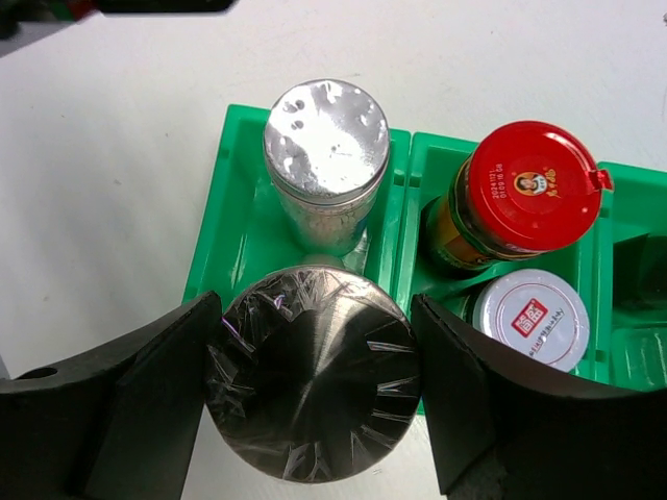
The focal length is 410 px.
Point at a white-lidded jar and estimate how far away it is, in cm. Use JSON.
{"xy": [528, 309], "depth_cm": 22.1}
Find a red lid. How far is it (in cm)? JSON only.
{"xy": [536, 182], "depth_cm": 19.2}
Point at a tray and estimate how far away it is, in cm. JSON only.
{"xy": [246, 244], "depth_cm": 32.1}
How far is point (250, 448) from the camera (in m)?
0.115
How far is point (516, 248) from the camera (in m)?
0.192
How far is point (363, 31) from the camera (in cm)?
36.4
